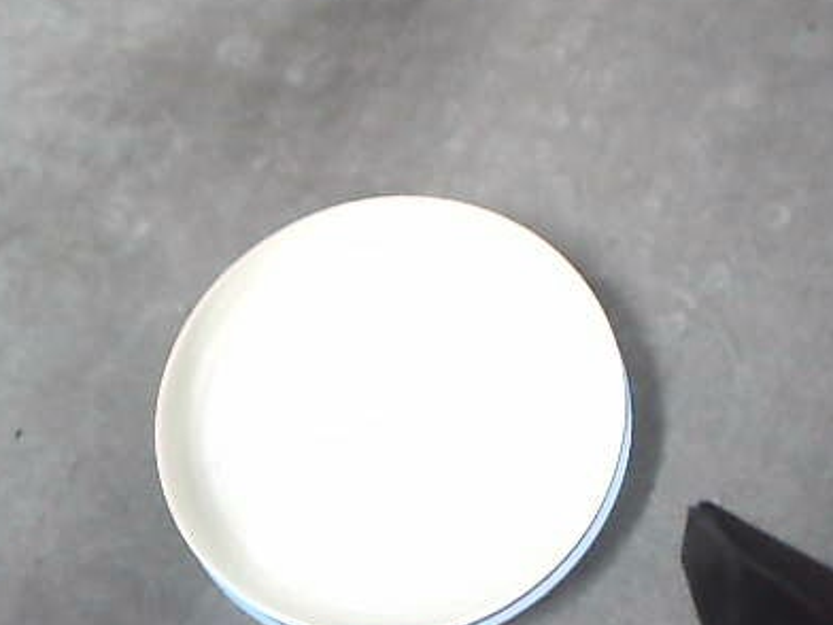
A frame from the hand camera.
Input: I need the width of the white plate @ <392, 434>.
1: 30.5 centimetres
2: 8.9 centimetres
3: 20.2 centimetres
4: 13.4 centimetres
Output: 3
